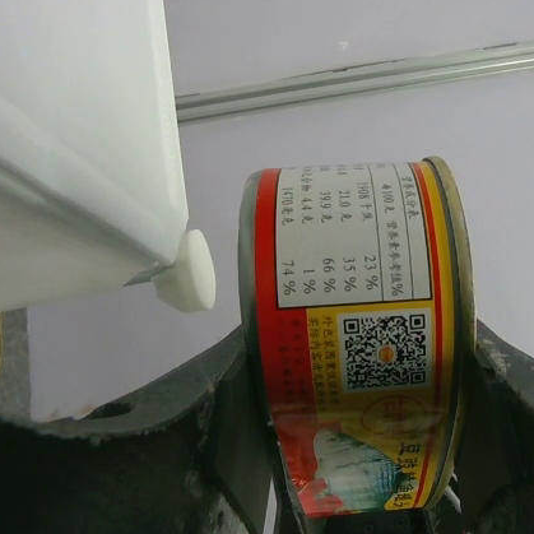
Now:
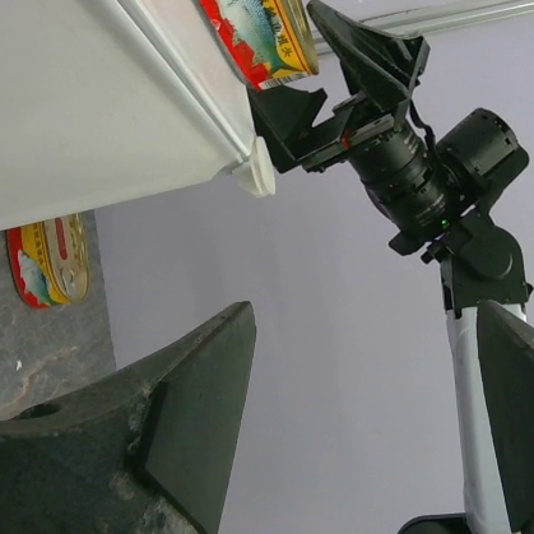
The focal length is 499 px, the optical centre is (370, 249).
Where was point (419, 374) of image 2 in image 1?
hidden
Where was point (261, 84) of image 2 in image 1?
moved
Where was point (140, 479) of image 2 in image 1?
on the gripper
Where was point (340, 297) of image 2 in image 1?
hidden
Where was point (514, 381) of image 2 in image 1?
on the gripper
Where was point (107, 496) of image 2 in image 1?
on the gripper
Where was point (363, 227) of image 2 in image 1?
hidden
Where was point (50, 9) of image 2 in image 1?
out of view
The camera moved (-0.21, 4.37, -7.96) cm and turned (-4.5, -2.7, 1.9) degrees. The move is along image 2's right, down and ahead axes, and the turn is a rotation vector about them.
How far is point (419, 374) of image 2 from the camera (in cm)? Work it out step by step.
In image 1: hidden, so can't triangulate
Depth ≈ 71.6 cm
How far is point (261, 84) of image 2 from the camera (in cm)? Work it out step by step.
In image 1: it moved, so can't triangulate
Depth ≈ 31.3 cm
